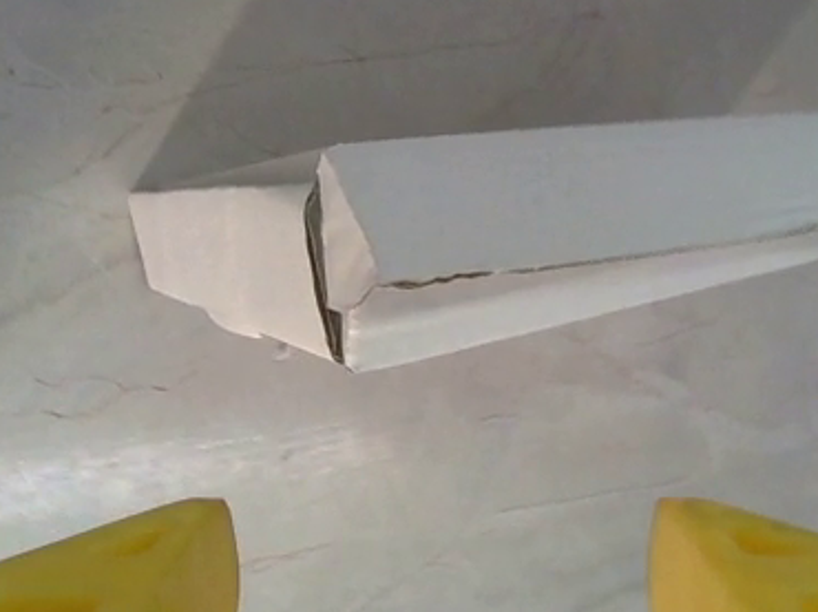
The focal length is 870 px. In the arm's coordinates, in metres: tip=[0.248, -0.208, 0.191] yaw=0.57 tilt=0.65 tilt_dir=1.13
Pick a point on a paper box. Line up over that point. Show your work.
Paper box: at (376, 252)
Where the gripper would land: (95, 279)
Offset right in the picture ≈ 0.012 m
Offset up in the picture ≈ 0.027 m
Picture right, in the arm's axes = (cos(yaw), sin(yaw)) = (cos(0.57), sin(0.57)) = (0.842, 0.540)
Picture up, in the arm's axes = (-sin(yaw), cos(yaw)) = (-0.540, 0.842)
Move = offset right × picture right + offset up × picture up = 0.012 × (0.842, 0.540) + 0.027 × (-0.540, 0.842) = (-0.004, 0.029) m
New position = tip + move = (0.248, -0.208) + (-0.004, 0.029) = (0.244, -0.179) m
Length of the move = √((-0.004)² + 0.029²) = 0.029 m
Lined up before moving (within 0.02 m)? 0.029 ≥ 0.02, so no
